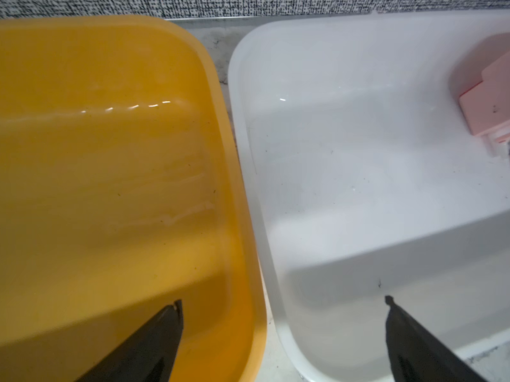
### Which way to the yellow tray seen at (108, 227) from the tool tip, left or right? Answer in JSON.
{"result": "left"}

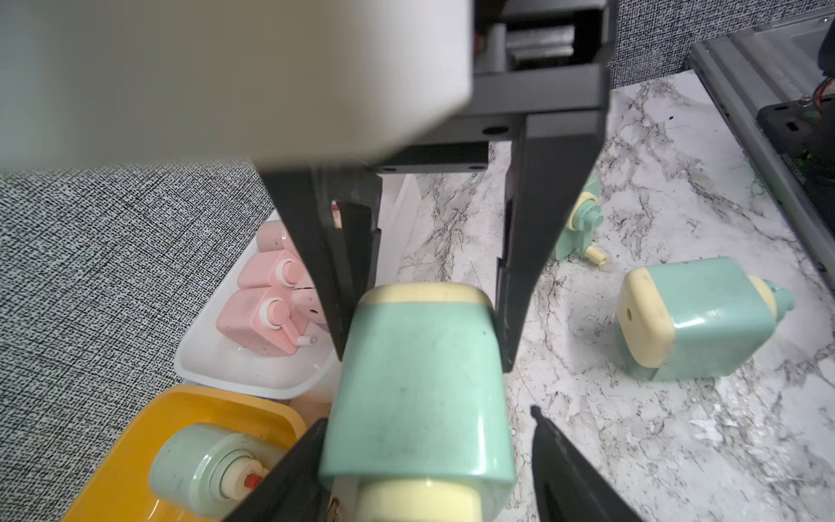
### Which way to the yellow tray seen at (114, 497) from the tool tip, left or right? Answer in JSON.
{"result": "left"}

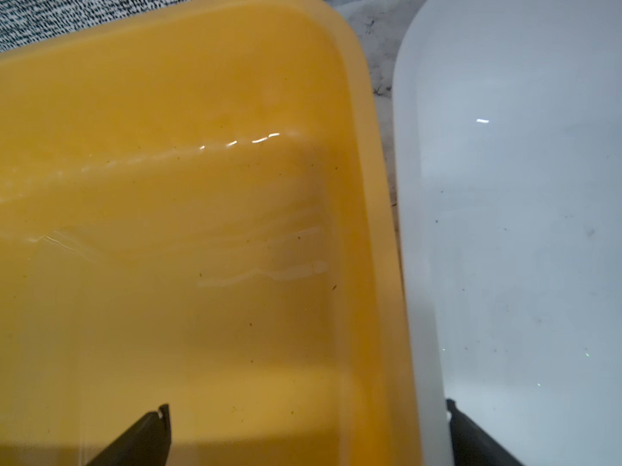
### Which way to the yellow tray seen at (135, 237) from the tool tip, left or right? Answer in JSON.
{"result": "left"}

